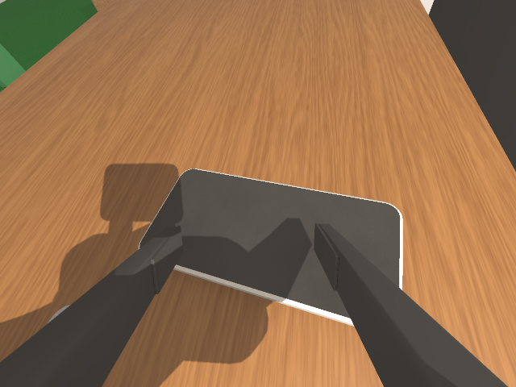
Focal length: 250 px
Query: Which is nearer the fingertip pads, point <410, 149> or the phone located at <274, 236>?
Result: the phone located at <274, 236>
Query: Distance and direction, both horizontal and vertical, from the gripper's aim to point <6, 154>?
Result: 0.251 m left, then 0.032 m up
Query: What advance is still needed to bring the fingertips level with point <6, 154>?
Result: 0.135 m
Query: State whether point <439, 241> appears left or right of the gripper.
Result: right
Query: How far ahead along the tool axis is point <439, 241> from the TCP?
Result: 0.012 m
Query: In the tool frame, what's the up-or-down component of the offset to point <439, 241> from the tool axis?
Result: 0.009 m down
